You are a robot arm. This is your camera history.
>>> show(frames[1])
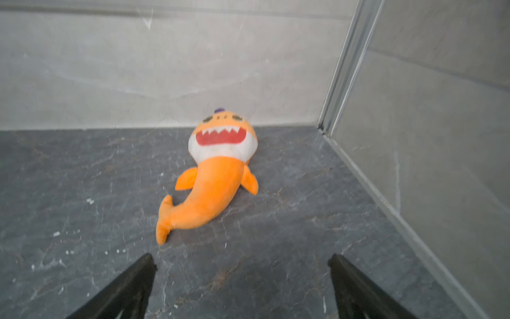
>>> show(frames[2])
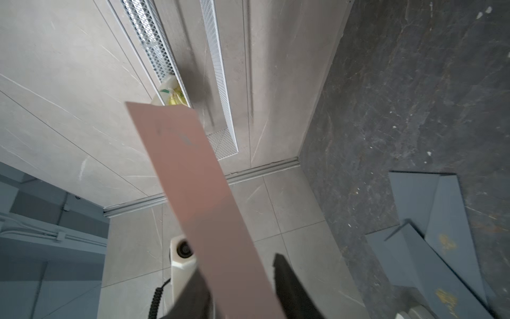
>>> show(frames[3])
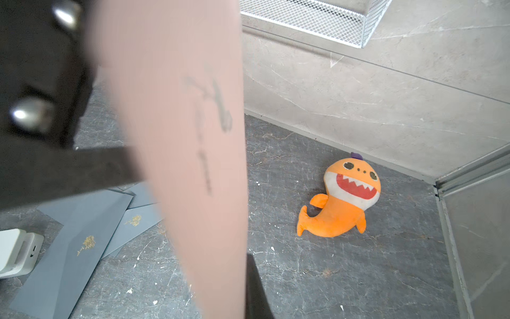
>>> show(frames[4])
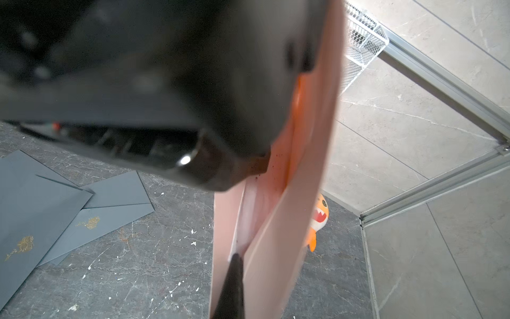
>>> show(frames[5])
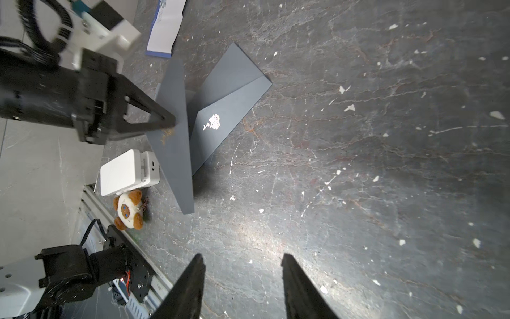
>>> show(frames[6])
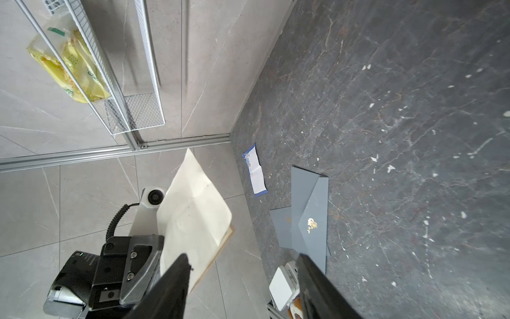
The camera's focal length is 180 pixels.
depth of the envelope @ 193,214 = 17.2 cm.
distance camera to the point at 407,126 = 23.1 cm.
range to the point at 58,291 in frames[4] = 28.1 cm.
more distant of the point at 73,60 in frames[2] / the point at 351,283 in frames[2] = The point at 351,283 in frames[2].
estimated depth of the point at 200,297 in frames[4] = 35.0 cm.
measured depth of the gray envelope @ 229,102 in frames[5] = 30.0 cm.
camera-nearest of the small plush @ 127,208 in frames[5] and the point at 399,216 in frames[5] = The point at 399,216 in frames[5].
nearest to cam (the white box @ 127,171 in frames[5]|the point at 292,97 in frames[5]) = The point at 292,97 in frames[5].
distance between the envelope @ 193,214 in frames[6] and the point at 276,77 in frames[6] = 41.2 cm.
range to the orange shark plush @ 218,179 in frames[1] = 25.0 cm.
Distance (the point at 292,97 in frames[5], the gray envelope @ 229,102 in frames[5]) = 10.5 cm.
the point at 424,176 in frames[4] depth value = 55.0 cm.
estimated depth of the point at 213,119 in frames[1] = 29.9 cm.
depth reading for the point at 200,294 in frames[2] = 6.4 cm.
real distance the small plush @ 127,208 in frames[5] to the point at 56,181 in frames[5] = 33.8 cm.
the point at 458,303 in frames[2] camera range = 29.3 cm.
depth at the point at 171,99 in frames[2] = 36.2 cm.
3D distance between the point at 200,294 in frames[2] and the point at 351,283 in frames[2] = 80.8 cm.
